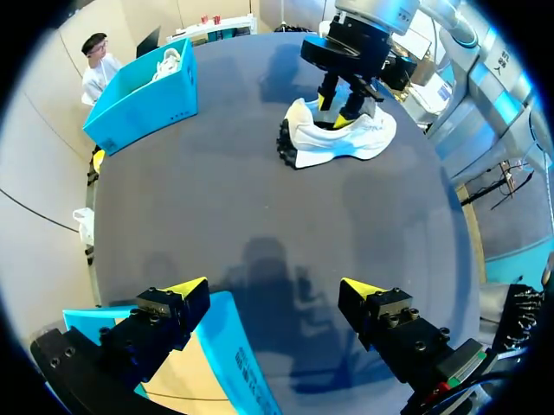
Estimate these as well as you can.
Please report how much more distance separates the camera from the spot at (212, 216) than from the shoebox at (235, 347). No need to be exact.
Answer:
about 5 inches
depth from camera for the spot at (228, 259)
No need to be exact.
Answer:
about 11 inches
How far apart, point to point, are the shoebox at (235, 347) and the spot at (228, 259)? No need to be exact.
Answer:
about 6 inches
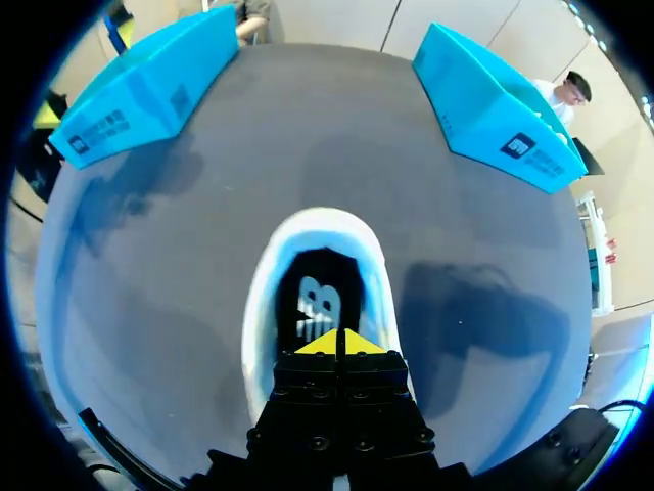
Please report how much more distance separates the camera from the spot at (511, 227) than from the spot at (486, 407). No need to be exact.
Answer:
about 3 inches
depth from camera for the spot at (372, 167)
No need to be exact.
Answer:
about 9 inches
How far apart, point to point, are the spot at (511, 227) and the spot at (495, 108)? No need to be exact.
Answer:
about 7 inches
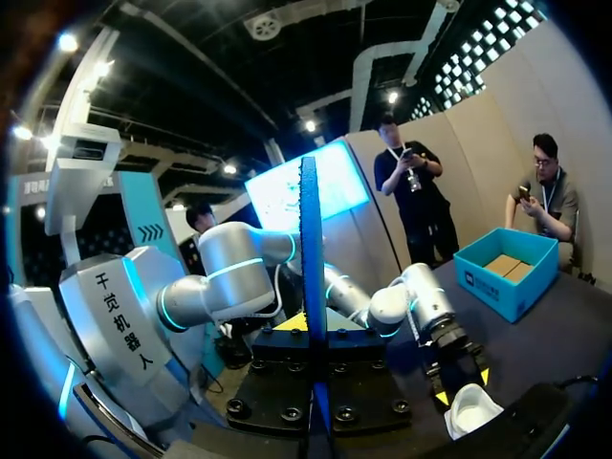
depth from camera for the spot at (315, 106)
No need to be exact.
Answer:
about 177 inches
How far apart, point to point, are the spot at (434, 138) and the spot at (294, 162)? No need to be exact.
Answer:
about 67 inches
